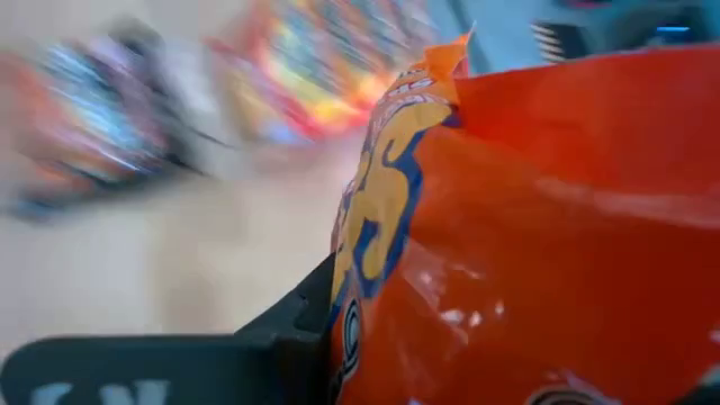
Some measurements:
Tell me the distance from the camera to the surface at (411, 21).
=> 337mm or so.
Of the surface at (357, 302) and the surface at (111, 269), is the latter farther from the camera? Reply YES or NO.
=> YES.
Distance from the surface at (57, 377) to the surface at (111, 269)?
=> It's about 301mm.
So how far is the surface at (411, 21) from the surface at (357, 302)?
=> 331mm or so.
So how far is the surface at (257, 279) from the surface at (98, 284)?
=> About 120mm, straight-line.
